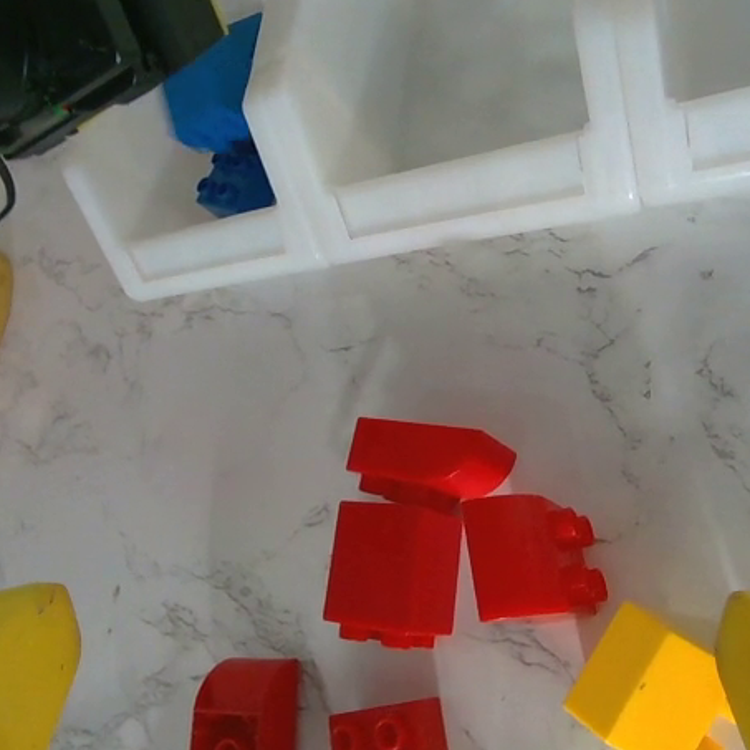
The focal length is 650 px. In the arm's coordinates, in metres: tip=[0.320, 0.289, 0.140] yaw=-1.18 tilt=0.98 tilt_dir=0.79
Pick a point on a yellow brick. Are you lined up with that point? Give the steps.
Yellow brick: pixel (649, 696)
Going straight down, the gripper lands at: (581, 646)
Error right in the image ≈ 0.015 m
Error up in the image ≈ -0.011 m
Image right, in the arm's axes = (cos(yaw), sin(yaw)) = (cos(-1.18), sin(-1.18)) = (0.381, -0.925)
Image up, in the arm's axes = (-sin(yaw), cos(yaw)) = (0.925, 0.381)
Move = error right · image right + error up · image up = 0.015 · (0.381, -0.925) + (-0.011) · (0.925, 0.381) = (-0.004, -0.018) m
New position = tip + move = (0.320, 0.289) + (-0.004, -0.018) = (0.316, 0.271) m
Length of the move = √((-0.004)² + (-0.018)²) = 0.018 m
Lined up (within 0.02 m)? 0.018 < 0.02, so yes
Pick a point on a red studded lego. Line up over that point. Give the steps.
Red studded lego: pixel (391, 734)
Going straight down, the gripper lands at: (581, 646)
Error right in the image ≈ -0.063 m
Error up in the image ≈ -0.024 m
Image right, in the arm's axes = (cos(yaw), sin(yaw)) = (cos(-1.18), sin(-1.18)) = (0.381, -0.925)
Image up, in the arm's axes = (-sin(yaw), cos(yaw)) = (0.925, 0.381)
Move = error right · image right + error up · image up = -0.063 · (0.381, -0.925) + (-0.024) · (0.925, 0.381) = (-0.046, 0.049) m
New position = tip + move = (0.320, 0.289) + (-0.046, 0.049) = (0.274, 0.338) m
Length of the move = √((-0.046)² + 0.049²) = 0.067 m
Already lined up (within 0.02 m)? 0.067 ≥ 0.02, so no
